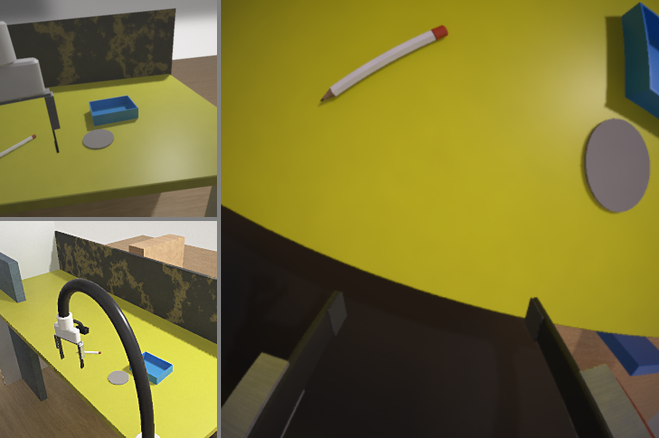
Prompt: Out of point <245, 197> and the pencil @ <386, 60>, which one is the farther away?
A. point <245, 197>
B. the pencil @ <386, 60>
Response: A

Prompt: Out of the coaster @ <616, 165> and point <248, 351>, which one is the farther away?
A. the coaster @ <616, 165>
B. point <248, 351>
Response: B

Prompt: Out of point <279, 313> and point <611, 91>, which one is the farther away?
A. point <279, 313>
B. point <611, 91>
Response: A

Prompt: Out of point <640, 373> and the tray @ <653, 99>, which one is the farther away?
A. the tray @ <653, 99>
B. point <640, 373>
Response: B

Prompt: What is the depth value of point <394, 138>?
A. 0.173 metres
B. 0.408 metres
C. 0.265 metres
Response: A

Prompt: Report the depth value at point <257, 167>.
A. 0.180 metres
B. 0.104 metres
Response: A

